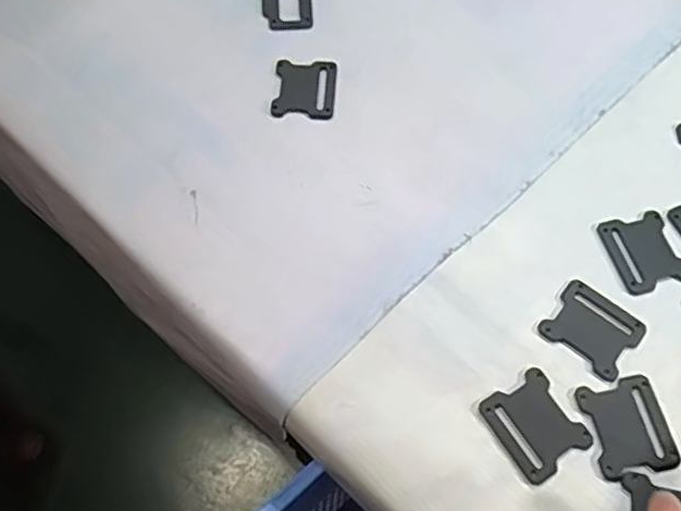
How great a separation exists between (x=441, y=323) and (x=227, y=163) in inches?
7.08

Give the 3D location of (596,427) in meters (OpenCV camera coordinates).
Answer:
(0.142, 0.095, 0.349)

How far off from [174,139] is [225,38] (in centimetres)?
9.6

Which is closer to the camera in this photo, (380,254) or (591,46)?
(380,254)

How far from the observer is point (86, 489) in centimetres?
109.1

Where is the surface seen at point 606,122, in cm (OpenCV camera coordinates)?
(19.0, -9.5, 44.8)

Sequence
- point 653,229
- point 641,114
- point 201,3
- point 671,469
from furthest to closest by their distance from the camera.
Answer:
point 201,3
point 641,114
point 653,229
point 671,469

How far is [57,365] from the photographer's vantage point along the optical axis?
1.079 metres

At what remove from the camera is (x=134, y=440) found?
1.095 m

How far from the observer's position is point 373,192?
1.371ft

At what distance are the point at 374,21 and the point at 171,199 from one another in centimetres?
21.1

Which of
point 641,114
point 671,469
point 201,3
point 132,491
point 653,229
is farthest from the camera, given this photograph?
point 132,491

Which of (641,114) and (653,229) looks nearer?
(653,229)

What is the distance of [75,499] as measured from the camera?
108.6 centimetres

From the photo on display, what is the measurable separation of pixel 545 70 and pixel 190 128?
263 mm

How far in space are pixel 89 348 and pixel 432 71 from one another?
2.747 ft

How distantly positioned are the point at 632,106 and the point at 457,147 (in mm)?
138

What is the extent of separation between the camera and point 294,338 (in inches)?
15.15

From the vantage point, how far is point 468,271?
1.300 ft

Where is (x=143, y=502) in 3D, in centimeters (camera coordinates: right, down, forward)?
(-32.4, 40.7, 107.7)

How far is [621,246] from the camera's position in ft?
1.314

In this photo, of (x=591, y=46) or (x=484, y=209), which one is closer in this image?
(x=484, y=209)

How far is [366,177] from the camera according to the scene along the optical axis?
42.3cm
